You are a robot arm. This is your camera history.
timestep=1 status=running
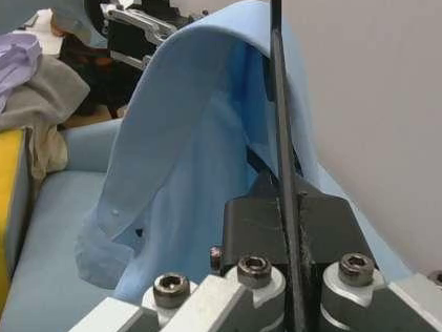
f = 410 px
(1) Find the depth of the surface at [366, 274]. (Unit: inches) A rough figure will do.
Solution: 5 in
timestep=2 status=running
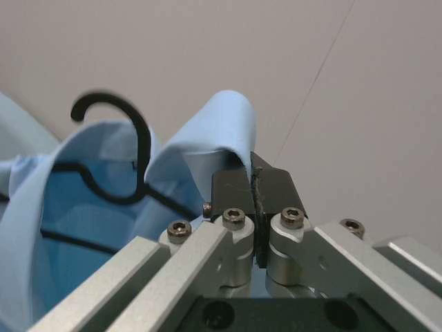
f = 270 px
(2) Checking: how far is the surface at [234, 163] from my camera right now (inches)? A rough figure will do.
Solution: 7 in
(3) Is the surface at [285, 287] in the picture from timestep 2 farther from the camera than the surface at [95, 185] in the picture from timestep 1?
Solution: no
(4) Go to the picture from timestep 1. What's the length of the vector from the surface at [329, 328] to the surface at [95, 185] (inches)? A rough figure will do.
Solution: 47 in
